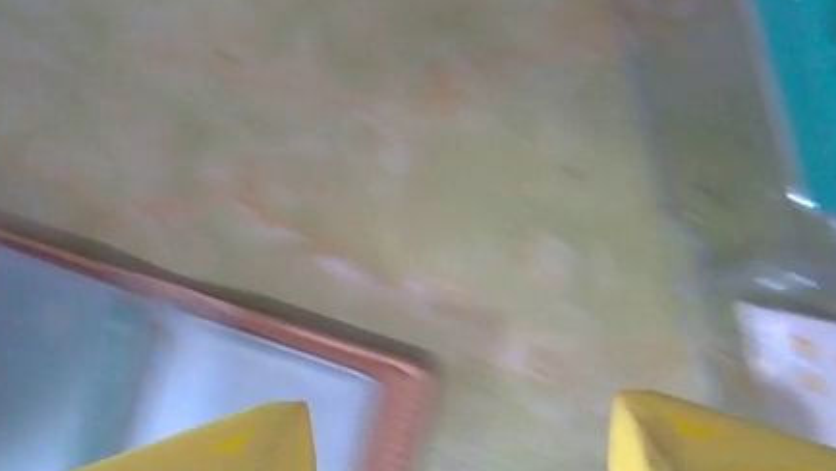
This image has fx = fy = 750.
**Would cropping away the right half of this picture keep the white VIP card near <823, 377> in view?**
No

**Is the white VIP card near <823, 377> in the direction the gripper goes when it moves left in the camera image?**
No

